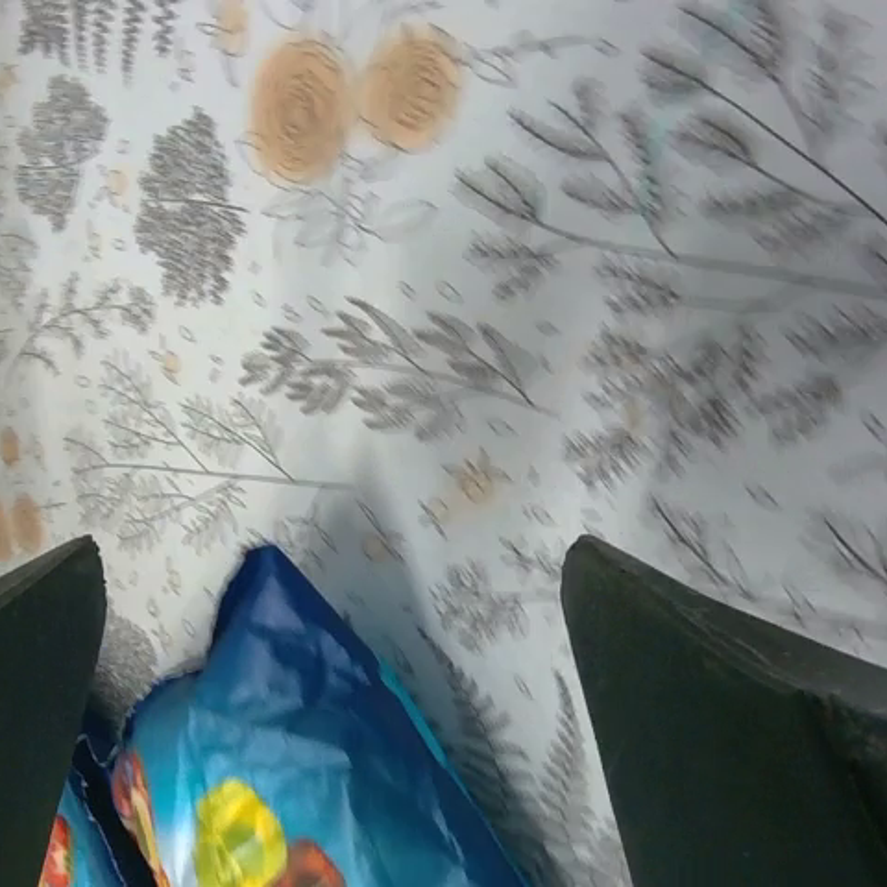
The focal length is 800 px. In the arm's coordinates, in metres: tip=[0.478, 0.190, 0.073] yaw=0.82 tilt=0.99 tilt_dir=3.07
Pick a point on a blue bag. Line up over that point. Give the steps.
Blue bag: at (281, 775)
Spot straight below the gripper: (522, 494)
Offset right in the picture ≈ -0.041 m
Offset up in the picture ≈ -0.072 m
Picture right, in the arm's axes = (cos(yaw), sin(yaw)) = (cos(0.82), sin(0.82)) = (0.682, 0.731)
Picture up, in the arm's axes = (-sin(yaw), cos(yaw)) = (-0.731, 0.682)
Move = offset right * picture right + offset up * picture up = -0.041 * (0.682, 0.731) + (-0.072) * (-0.731, 0.682) = (0.025, -0.079) m
New position = tip + move = (0.478, 0.190) + (0.025, -0.079) = (0.503, 0.111) m
Length of the move = sqrt(0.025^2 + (-0.079)^2) = 0.083 m
Lined up before moving (within 0.02 m)? 0.083 >= 0.02, so no
